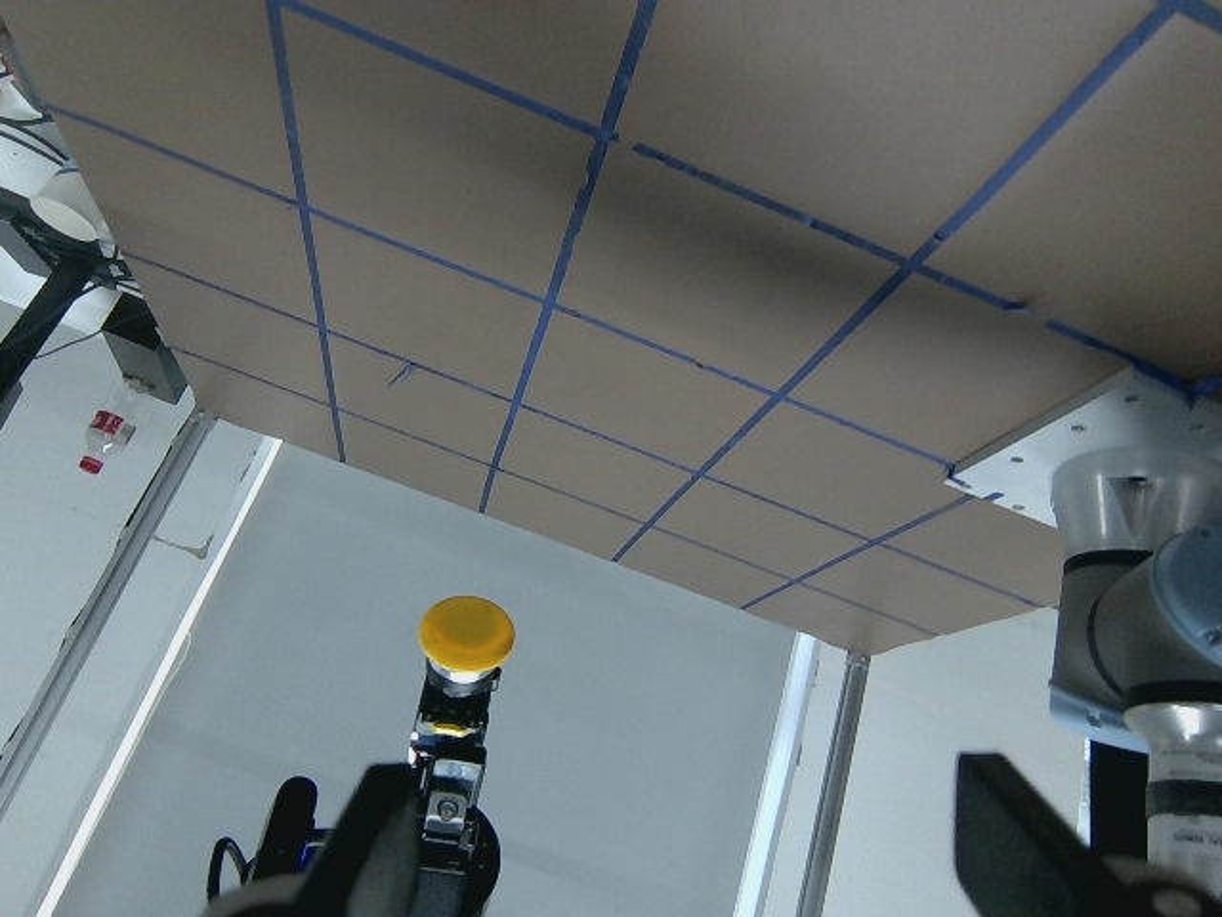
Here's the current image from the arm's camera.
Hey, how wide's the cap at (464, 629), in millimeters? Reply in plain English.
Measured across, the cap at (464, 629) comes to 45 mm.

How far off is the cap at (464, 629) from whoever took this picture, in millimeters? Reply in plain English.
The cap at (464, 629) appears at a camera distance of 417 mm.

